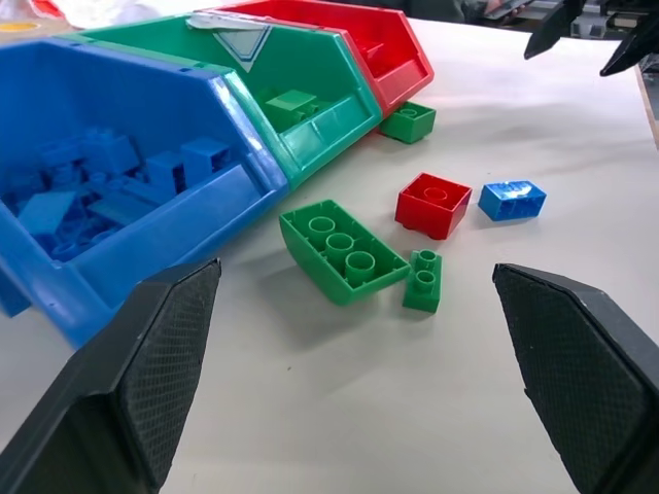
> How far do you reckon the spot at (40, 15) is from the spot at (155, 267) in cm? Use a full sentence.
A straight line from the spot at (40, 15) to the spot at (155, 267) would be 66.0 centimeters long.
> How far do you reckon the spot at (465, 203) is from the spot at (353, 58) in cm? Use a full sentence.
A straight line from the spot at (465, 203) to the spot at (353, 58) would be 13.9 centimeters long.
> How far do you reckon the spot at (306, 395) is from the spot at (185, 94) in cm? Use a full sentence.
A straight line from the spot at (306, 395) to the spot at (185, 94) would be 15.7 centimeters long.
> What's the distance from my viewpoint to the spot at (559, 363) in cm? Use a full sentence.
The spot at (559, 363) lies at roughly 7.6 centimeters from the camera.
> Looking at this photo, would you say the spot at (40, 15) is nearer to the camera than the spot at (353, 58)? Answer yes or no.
no
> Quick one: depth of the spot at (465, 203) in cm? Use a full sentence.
Along the camera's viewing axis, the spot at (465, 203) is 23.4 centimeters out.
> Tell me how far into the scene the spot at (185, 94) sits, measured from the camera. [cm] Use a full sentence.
From the viewpoint of this photo, the spot at (185, 94) is 20.5 centimeters away.
